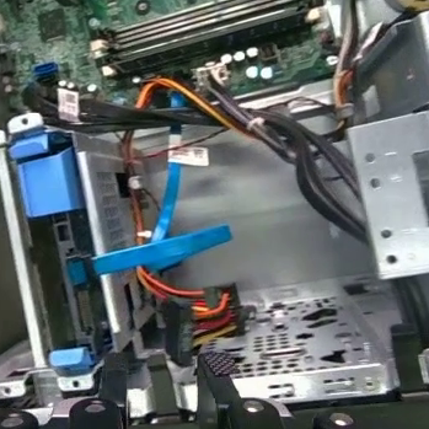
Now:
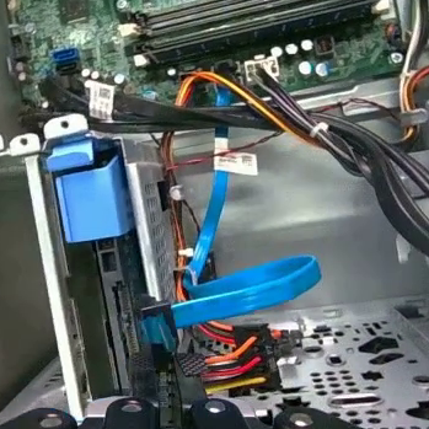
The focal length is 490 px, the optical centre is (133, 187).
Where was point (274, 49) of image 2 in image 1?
[224, 57]
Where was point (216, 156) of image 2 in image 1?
[170, 150]
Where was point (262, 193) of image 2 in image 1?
[220, 185]
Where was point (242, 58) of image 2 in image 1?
[196, 66]
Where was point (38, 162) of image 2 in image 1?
[5, 153]
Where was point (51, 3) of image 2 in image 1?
[32, 23]
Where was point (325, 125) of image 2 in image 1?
[260, 120]
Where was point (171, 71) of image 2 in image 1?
[136, 80]
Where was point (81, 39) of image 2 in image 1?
[59, 55]
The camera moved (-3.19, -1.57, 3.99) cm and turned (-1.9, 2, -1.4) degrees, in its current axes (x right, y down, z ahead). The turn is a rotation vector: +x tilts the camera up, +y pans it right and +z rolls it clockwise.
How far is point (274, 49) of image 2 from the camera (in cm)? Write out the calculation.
Match in image 1: (224, 57)
Lens distortion: small
Without the rotation = (224, 57) rotated by (1.9, -2, 1.4) degrees = (211, 42)
Parallax in x = 211 − 274 = -63 px
Pixels from centre = 211 − 133 = 78 px
Depth = (focal length × move right − pixels from centre × move ahead) / parallax = (490 × (-3.19) − 78 × 3.99) / (-63) = (-1563.1 − 311.22) / (-63) = -1874.32 / (-63) = 29.8 cm
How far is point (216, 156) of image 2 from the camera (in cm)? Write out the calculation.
Match in image 1: (170, 150)
Lens distortion: small
Without the rotation = (170, 150) rotated by (1.9, -2, 1.4) degrees = (154, 134)
Parallax in x = 154 − 216 = -62 px
Pixels from centre = 154 − 133 = 21 px
Depth = (focal length × move right − pixels from centre × move ahead) / parallax = (490 × (-3.19) − 21 × 3.99) / (-62) = (-1563.1 − 83.79) / (-62) = -1646.89 / (-62) = 26.6 cm
